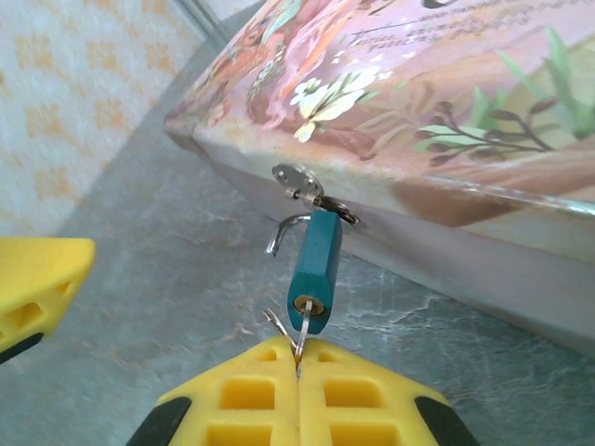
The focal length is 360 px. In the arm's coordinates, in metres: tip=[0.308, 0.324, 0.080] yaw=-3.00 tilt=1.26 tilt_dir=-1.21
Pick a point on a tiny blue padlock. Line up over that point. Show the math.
Tiny blue padlock: pixel (314, 274)
Spot straight below the gripper: (400, 413)
Gap right in the picture ≈ 0.012 m (as if seen from straight overhead; perspective puts the point's pixel left of the landing spot)
Gap up in the picture ≈ 0.013 m
Picture right, in the arm's axes = (cos(yaw), sin(yaw)) = (cos(-3.00), sin(-3.00)) = (-0.990, -0.141)
Picture up, in the arm's axes = (-sin(yaw), cos(yaw)) = (0.141, -0.990)
Move = gap right × picture right + gap up × picture up = 0.012 × (-0.990, -0.141) + 0.013 × (0.141, -0.990) = (-0.010, -0.015) m
Goal = tip + move = (0.308, 0.324) + (-0.010, -0.015) = (0.298, 0.309) m
Distance to move = √((-0.010)² + (-0.015)²) = 0.018 m
Lined up already (within 0.02 m)? 0.018 < 0.02, so yes
